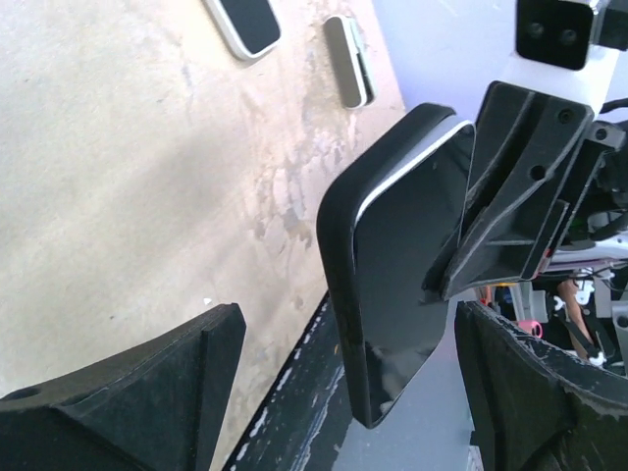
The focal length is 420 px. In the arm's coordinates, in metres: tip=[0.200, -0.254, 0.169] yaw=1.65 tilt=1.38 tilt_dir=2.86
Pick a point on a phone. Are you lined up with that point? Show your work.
Phone: at (346, 49)
Where the gripper would land if lowered straight down: (350, 310)
Error right in the image ≈ 0.203 m
Error up in the image ≈ 0.342 m
Image right, in the arm's axes = (cos(yaw), sin(yaw)) = (cos(1.65), sin(1.65)) = (-0.079, 0.997)
Image up, in the arm's axes = (-sin(yaw), cos(yaw)) = (-0.997, -0.079)
Move = error right × image right + error up × image up = 0.203 × (-0.079, 0.997) + 0.342 × (-0.997, -0.079) = (-0.357, 0.175) m
Target = tip + move = (0.200, -0.254) + (-0.357, 0.175) = (-0.157, -0.079) m
Length of the move = √((-0.357)² + 0.175²) = 0.398 m
Lined up (within 0.02 m)? 0.398 ≥ 0.02, so no
